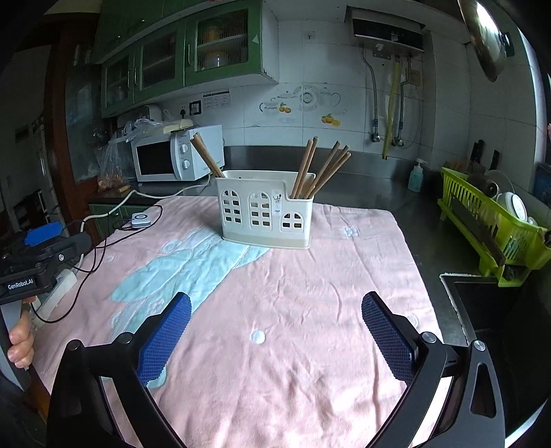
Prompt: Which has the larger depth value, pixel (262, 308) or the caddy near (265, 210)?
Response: The caddy near (265, 210) is the more distant one.

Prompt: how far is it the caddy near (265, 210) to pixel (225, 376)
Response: Estimated: 29.5 centimeters.

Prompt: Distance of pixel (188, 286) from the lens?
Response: Roughly 34.0 centimeters from the viewpoint.

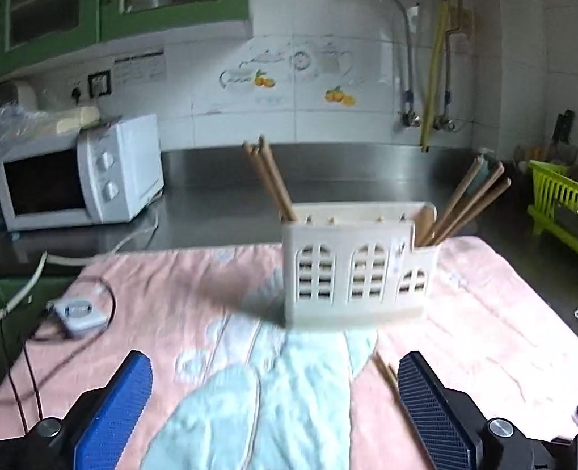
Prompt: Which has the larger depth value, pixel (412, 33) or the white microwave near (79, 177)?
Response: Pixel (412, 33) is the more distant one.

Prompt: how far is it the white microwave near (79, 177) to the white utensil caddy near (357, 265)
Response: Estimated: 70.7 centimeters.

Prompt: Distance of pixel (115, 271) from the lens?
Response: Roughly 56.2 centimeters from the viewpoint.

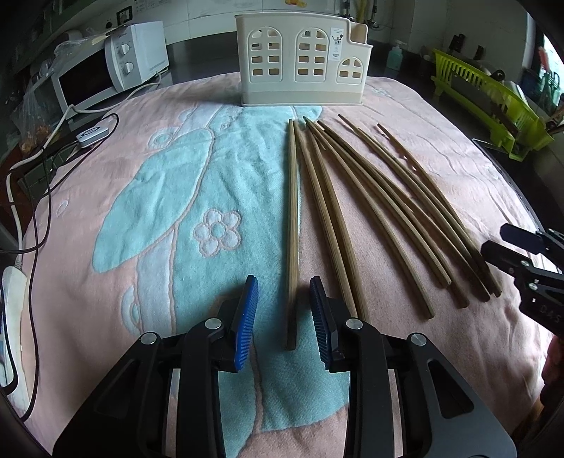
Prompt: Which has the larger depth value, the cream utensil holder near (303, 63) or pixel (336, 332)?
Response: The cream utensil holder near (303, 63) is the more distant one.

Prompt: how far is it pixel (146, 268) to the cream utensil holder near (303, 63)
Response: Estimated: 29.8 centimeters.

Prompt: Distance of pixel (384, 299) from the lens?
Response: Roughly 12.3 centimeters from the viewpoint.

